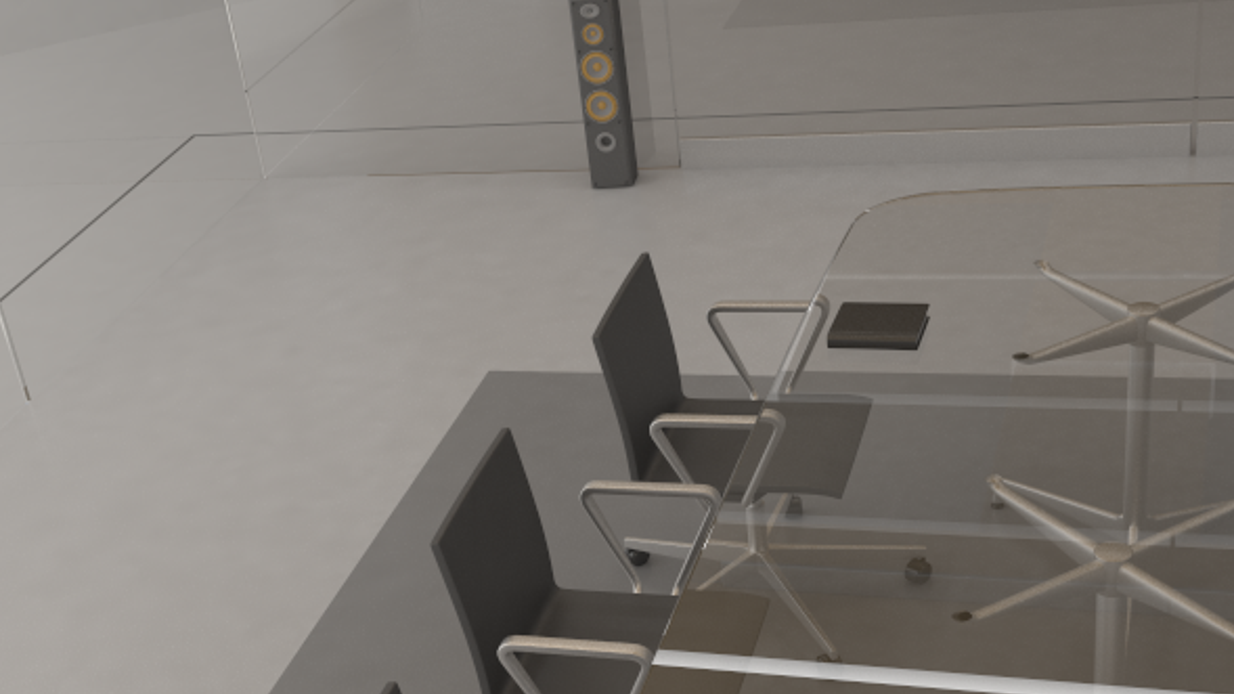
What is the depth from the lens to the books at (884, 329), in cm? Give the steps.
Opposite edges: (831, 324), (926, 327)
Real size across the line of sight ≈ 19.8 cm
Apparent size = √((926 − 831)² + (327 − 324)²) = 95 px
Focal length ≈ 1860 px
Distance from the camera = focal length × real size / apparent size = 1860 × 19.8 / 95 = 387.7 cm
